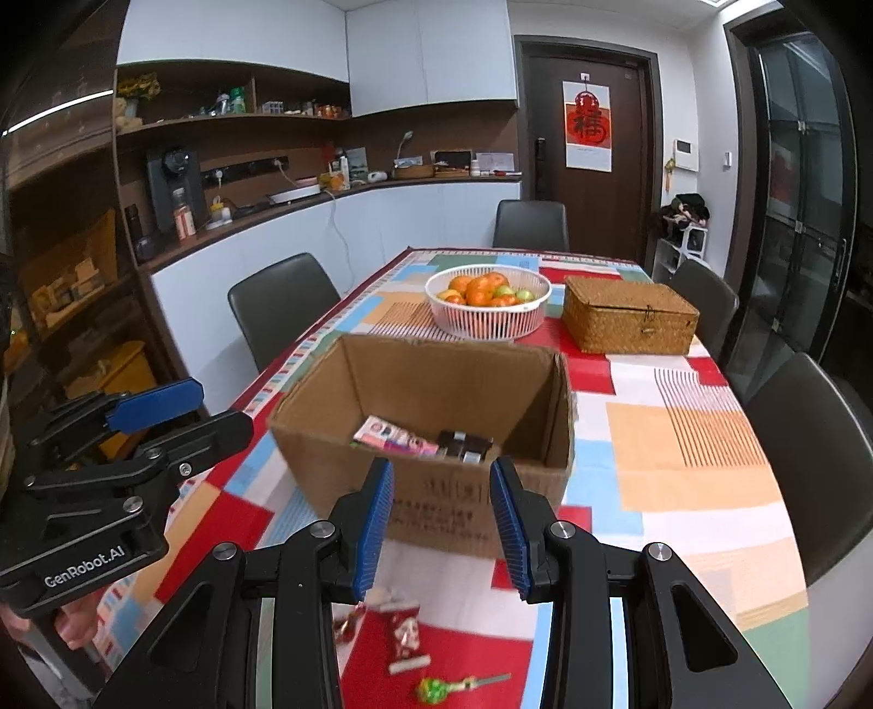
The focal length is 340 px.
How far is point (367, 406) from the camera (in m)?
0.407
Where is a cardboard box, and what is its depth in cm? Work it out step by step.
Pixel: (510, 395)
Edges: (414, 543), (427, 340)
Size in pixels = sqrt((427 - 414)^2 + (543 - 340)^2) = 203 px
Real size ≈ 19.8 cm
Depth = focal length * real size / size in pixels = 340 * 19.8 / 203 = 33.2 cm
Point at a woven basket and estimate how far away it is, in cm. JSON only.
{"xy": [607, 316], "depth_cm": 52.1}
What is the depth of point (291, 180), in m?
1.585
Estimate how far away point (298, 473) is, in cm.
27.2
